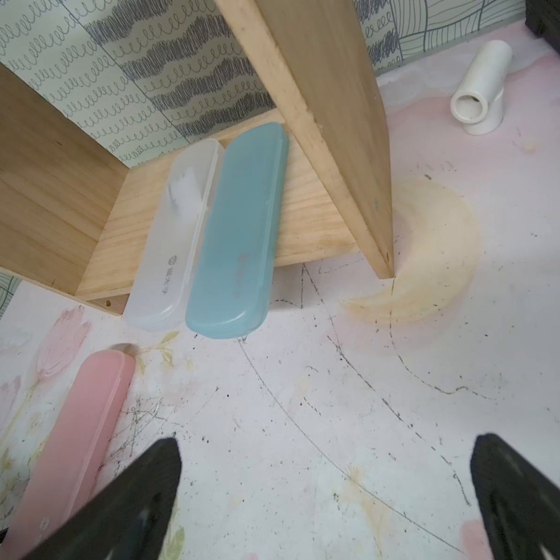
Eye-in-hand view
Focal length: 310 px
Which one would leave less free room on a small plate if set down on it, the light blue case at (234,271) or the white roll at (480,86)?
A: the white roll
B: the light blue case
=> B
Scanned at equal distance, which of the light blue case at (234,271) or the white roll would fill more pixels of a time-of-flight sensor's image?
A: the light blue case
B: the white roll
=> A
